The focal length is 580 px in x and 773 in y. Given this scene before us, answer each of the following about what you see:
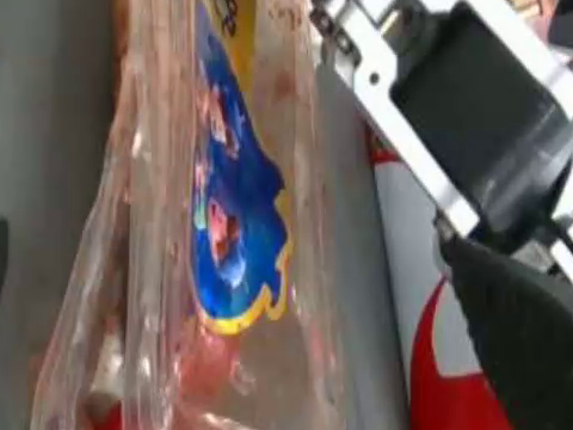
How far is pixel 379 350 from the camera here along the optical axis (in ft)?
1.259

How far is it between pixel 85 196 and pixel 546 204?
4.58 inches

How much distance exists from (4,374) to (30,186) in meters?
0.037

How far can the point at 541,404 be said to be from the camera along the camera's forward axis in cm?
10.6

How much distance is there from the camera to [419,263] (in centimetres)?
43.7

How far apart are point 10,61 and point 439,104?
0.104 meters

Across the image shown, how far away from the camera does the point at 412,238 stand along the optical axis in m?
0.449

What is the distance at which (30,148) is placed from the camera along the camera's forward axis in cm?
13.8

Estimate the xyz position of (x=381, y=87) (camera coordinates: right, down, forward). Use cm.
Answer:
(2.2, -2.2, 14.5)

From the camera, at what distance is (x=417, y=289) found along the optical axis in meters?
0.430

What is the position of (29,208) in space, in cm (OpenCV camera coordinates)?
(-6.2, -0.1, 13.4)

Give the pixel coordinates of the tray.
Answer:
[207,305]

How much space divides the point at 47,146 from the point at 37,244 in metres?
0.021

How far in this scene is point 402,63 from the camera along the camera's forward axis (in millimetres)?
148

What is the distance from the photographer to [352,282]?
1.203 ft
